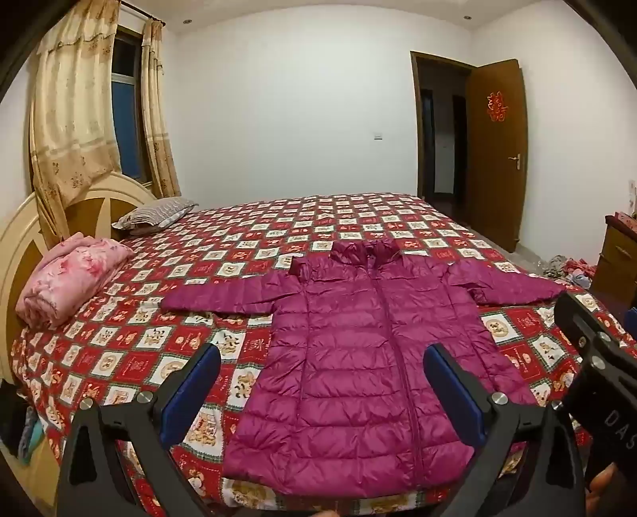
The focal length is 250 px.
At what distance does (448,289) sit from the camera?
0.40 metres

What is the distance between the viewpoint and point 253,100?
1756 mm

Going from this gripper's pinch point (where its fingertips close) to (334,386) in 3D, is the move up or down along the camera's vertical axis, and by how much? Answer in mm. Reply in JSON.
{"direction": "down", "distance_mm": 107}

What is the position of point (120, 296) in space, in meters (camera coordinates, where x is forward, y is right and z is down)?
(0.605, -0.656, 0.061)

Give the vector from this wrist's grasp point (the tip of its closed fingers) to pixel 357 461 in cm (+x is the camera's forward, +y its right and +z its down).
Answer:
(9.4, 3.9, 17.5)

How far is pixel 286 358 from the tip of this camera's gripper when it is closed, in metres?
0.25

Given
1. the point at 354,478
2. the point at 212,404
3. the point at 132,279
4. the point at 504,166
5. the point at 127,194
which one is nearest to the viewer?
the point at 354,478

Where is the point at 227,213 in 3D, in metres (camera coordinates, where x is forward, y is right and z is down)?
(1.370, -0.571, -0.380)

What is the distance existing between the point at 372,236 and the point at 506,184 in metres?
2.03

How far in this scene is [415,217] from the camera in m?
1.02

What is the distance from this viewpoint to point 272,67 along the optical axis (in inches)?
64.28

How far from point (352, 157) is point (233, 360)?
217.0 centimetres

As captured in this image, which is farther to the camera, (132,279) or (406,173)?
(406,173)

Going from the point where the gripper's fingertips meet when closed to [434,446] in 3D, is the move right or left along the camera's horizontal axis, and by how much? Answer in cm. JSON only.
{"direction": "right", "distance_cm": 11.9}

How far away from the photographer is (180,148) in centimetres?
181.0

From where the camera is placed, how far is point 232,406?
312 mm

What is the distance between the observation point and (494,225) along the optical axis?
214.9cm

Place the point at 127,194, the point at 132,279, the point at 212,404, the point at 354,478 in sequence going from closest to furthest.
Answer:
the point at 354,478 < the point at 212,404 < the point at 132,279 < the point at 127,194

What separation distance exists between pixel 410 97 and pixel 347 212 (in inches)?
70.80

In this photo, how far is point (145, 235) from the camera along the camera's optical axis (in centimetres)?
119.7

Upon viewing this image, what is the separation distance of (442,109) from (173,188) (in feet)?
13.37

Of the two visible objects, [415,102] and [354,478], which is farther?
[415,102]

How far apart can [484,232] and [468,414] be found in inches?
115.49

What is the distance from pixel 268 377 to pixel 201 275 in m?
0.48

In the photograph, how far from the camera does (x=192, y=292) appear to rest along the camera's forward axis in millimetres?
551

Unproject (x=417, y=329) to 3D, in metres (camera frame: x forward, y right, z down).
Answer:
(0.328, 0.131, 0.074)

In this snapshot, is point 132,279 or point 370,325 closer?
point 370,325
